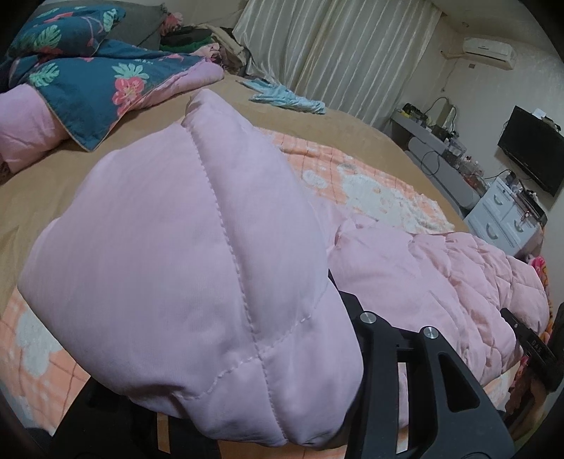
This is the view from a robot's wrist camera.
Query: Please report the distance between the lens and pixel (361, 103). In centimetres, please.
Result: Approximately 236.0 cm.
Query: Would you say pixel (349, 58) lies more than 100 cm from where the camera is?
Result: Yes.
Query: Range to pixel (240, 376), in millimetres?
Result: About 53 mm.
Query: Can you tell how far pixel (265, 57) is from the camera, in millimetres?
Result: Pixel (265, 57) sits about 2010 mm away.
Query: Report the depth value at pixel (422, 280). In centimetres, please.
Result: 13.3 cm.
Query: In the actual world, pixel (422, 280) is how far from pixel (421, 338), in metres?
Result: 0.088 m or so.
